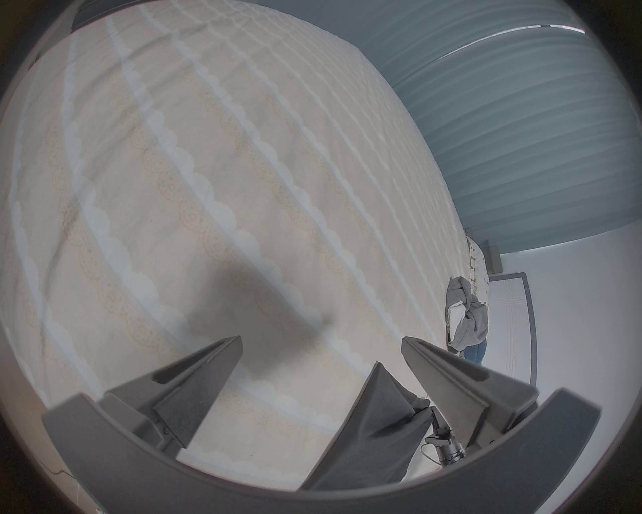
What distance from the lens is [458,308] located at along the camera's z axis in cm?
41.7

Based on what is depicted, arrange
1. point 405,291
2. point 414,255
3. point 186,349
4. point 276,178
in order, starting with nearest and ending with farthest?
point 186,349 → point 276,178 → point 405,291 → point 414,255

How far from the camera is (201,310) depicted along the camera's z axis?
0.332 feet

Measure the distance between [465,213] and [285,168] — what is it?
1726mm

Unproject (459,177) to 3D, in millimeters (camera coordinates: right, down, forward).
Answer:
(1095, -629, 1066)

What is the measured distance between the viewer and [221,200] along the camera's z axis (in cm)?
12.1

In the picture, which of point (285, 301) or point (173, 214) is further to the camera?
point (285, 301)

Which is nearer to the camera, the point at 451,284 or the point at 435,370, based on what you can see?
the point at 435,370

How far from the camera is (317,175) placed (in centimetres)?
19.0

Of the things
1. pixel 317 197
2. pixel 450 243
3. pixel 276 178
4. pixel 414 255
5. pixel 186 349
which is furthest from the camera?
pixel 450 243

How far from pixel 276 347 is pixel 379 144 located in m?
0.401

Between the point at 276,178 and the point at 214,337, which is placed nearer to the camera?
the point at 214,337

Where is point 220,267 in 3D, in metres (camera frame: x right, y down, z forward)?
(-0.072, 0.007, 0.114)

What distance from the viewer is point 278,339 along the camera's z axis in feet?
0.435

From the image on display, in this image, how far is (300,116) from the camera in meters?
0.190

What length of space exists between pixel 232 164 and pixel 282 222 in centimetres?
6.8

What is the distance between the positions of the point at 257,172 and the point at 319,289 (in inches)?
4.87

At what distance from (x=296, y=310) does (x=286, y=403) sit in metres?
0.085

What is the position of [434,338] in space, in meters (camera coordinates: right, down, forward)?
(0.277, 0.196, 0.352)

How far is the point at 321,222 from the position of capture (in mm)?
182

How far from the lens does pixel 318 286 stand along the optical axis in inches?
6.55

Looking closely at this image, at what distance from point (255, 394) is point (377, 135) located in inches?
18.54

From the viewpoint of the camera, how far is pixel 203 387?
52 mm
